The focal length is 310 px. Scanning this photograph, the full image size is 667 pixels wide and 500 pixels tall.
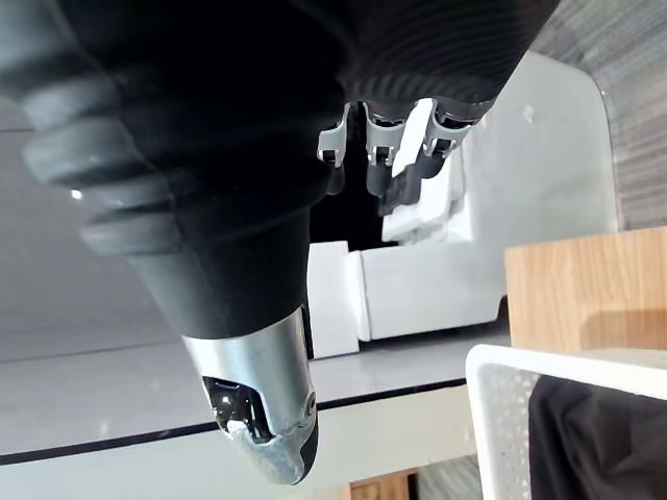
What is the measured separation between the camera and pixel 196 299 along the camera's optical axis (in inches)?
2.00

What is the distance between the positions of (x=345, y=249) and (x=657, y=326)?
0.428 metres

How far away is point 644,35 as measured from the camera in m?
0.592

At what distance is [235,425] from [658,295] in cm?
34.4

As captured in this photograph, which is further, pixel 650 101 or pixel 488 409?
pixel 650 101

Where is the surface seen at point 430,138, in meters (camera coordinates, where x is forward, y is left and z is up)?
(0.157, -0.053, 0.061)

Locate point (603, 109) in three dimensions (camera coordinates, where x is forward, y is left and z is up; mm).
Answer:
(693, -623, 338)

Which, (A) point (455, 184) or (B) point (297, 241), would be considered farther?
(A) point (455, 184)

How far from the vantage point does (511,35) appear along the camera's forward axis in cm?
6.9

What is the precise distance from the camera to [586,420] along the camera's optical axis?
0.725ft

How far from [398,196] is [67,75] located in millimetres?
777

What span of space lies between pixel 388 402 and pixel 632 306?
263 millimetres

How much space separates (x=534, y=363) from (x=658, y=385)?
0.084 metres

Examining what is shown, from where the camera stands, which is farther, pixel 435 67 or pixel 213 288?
pixel 435 67

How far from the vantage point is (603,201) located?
2.331 ft

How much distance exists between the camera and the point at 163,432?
0.356m

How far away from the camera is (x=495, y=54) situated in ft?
0.246

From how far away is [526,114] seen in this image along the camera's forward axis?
26.89 inches

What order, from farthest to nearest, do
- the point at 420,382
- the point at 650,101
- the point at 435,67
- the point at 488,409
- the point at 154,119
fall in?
the point at 650,101
the point at 420,382
the point at 488,409
the point at 435,67
the point at 154,119

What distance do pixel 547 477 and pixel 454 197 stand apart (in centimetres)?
48.8

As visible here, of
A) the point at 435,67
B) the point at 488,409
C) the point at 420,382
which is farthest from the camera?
the point at 420,382

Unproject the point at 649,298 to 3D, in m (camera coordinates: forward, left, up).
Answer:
(0.256, -0.269, -0.031)

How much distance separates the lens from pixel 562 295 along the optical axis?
33.7 centimetres
